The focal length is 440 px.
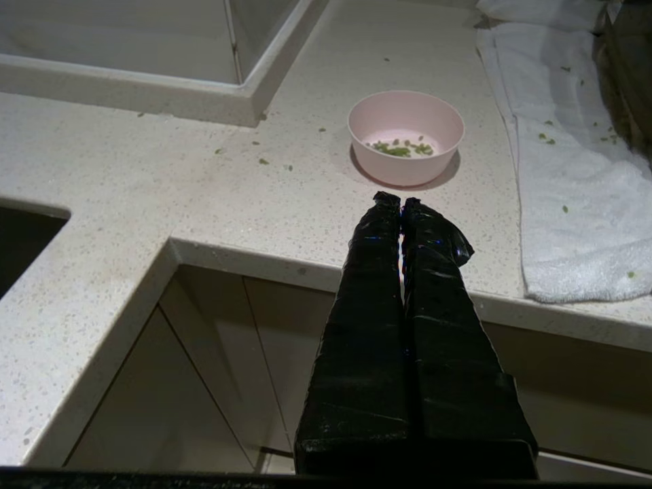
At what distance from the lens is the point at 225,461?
0.740 meters

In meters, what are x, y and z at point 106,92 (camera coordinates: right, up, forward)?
(-0.250, 0.174, 0.529)

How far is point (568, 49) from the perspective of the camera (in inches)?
24.17

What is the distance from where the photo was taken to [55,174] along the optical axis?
0.469 metres

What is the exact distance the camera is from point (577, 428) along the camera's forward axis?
1.760 feet

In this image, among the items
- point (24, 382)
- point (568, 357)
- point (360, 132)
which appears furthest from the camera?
point (360, 132)

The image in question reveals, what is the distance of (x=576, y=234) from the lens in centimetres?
39.8

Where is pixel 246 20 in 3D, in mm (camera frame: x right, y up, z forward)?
(-84, 236, 481)

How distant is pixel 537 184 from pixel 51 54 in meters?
0.553

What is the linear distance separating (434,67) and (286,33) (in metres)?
0.202

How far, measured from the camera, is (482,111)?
0.537 metres

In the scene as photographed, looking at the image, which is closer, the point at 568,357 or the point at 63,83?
the point at 568,357

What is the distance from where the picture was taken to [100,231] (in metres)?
0.416

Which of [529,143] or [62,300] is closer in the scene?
[62,300]

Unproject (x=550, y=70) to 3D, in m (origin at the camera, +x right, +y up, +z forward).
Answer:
(0.303, 0.235, 0.587)

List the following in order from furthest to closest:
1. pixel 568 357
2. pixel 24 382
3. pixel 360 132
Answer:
pixel 360 132 > pixel 568 357 > pixel 24 382

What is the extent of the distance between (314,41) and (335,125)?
212 millimetres

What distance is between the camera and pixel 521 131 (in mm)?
504

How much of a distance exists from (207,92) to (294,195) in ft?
0.532

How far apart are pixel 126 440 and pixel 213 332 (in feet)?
0.555

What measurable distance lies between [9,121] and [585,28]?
30.18 inches

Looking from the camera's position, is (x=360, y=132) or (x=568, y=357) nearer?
(x=568, y=357)

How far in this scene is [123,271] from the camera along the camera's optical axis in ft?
1.268
